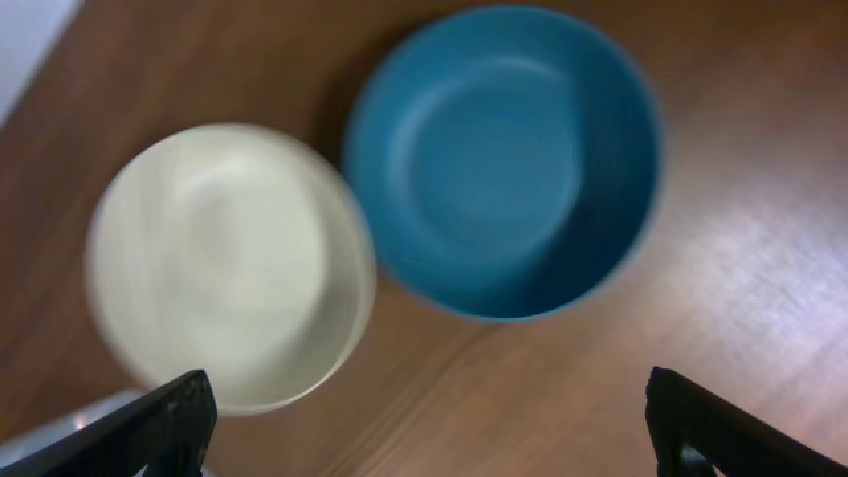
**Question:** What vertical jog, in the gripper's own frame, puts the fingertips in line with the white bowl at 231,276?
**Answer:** down 0.10 m

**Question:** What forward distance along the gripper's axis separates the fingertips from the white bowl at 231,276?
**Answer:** 0.23 m

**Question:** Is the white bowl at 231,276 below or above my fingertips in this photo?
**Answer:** above

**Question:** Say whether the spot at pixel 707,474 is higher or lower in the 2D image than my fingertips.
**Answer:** lower

